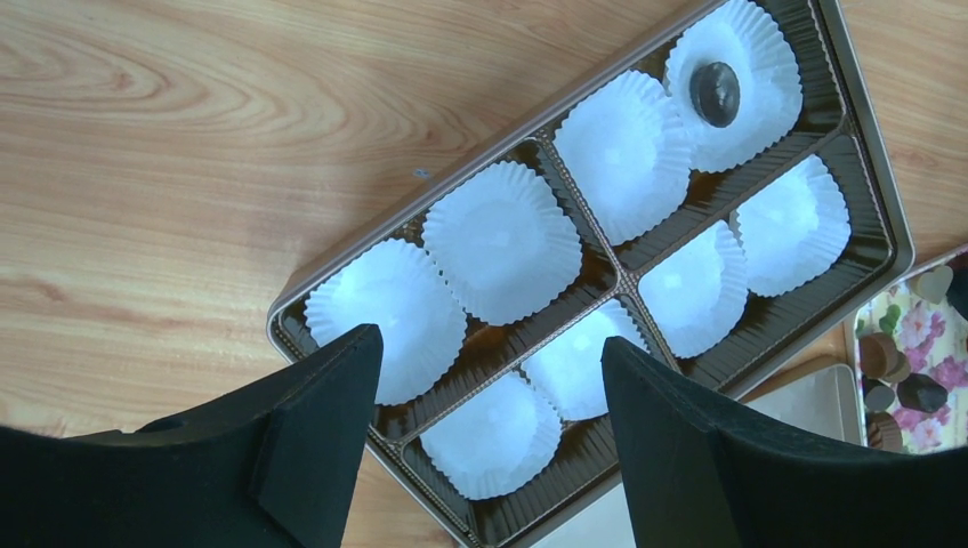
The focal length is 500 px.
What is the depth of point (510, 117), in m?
0.278
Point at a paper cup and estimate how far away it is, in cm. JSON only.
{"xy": [502, 244], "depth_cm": 29.2}
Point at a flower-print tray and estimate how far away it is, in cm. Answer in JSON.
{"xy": [926, 325], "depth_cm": 38.4}
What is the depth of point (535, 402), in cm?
31.3
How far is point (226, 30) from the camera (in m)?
0.237
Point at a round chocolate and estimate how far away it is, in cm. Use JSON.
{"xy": [714, 82], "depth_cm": 27.7}
